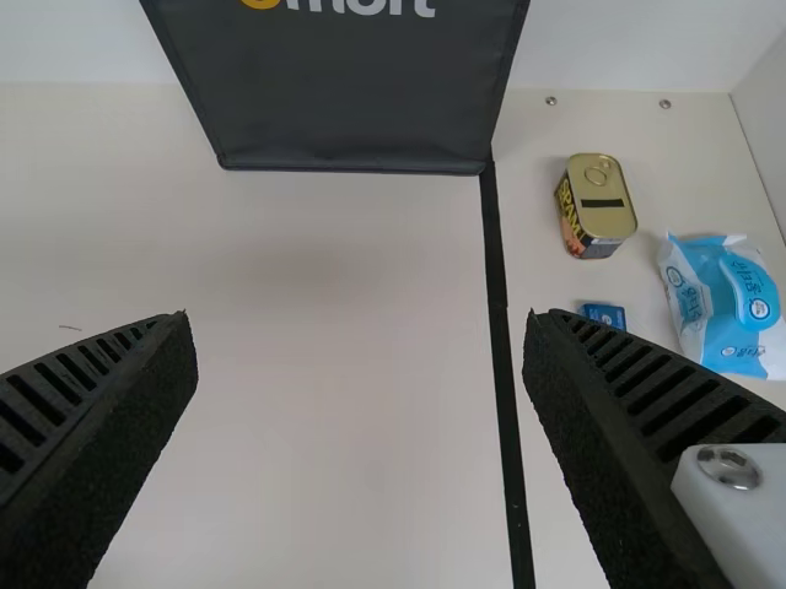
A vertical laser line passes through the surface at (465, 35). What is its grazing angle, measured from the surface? about 1°
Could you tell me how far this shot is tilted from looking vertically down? about 25°
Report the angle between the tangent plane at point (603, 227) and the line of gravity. about 88°
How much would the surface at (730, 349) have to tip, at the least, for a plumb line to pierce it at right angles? about 58°
